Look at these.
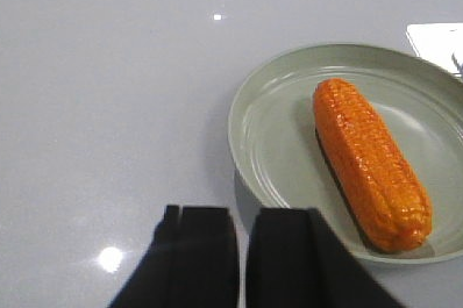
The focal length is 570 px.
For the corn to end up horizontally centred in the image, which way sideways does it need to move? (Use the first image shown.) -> Left.
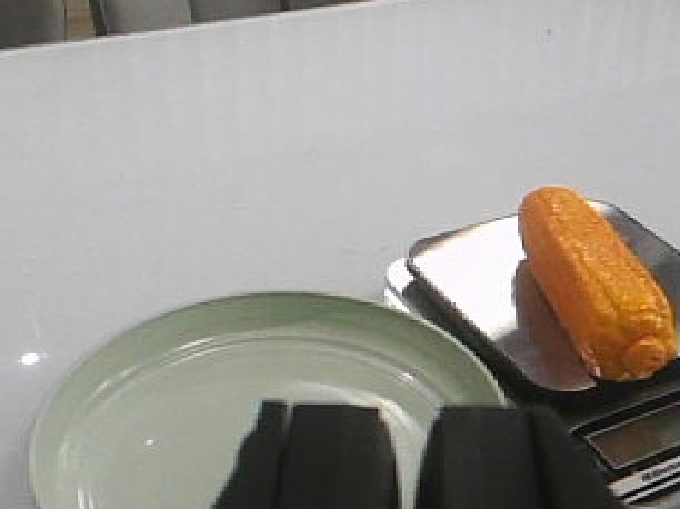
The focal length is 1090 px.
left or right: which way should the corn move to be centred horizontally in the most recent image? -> Left.
